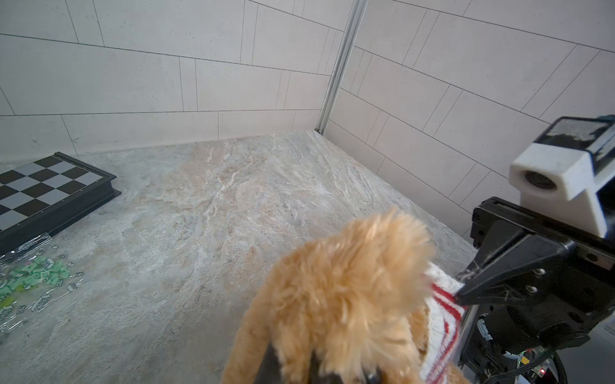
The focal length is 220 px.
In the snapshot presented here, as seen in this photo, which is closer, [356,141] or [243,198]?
[243,198]

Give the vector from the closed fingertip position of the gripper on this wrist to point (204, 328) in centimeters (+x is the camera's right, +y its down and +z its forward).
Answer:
(-12.5, 10.8, 20.0)

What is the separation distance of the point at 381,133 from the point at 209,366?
798mm

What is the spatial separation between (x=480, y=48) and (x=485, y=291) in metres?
0.652

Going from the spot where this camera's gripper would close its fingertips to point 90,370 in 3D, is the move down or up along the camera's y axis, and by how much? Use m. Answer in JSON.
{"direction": "down", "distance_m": 0.121}

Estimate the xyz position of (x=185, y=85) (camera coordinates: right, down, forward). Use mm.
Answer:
(-285, -286, 549)

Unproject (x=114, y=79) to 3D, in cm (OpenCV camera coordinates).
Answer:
(-38.8, -25.1, 45.7)

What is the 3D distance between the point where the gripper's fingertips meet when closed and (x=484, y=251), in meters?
0.195

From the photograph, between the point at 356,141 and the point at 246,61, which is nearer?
the point at 246,61

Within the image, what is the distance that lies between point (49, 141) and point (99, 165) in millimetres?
103

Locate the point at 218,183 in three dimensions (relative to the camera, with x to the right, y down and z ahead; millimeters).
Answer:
(-188, -46, 514)

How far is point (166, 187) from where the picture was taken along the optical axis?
1.522ft

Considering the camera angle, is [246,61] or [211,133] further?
[211,133]

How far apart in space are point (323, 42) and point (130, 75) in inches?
22.96

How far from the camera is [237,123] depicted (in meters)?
0.702

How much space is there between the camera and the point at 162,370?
0.252 meters

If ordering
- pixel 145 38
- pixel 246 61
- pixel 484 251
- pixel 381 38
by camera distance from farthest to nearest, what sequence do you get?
pixel 381 38 > pixel 246 61 > pixel 145 38 > pixel 484 251

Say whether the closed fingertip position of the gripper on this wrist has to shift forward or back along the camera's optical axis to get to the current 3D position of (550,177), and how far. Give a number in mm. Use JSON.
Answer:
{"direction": "forward", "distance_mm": 51}

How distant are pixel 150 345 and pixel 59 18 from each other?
0.529 m

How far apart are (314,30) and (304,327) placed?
833 millimetres

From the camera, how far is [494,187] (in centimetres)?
59.9

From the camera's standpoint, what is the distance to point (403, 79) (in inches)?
27.28

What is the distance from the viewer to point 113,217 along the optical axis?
0.381m

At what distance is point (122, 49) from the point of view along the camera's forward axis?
44.2cm

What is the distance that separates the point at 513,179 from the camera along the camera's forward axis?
173mm

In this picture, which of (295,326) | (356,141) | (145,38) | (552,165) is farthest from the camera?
(356,141)

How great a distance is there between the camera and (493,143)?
57.7 centimetres
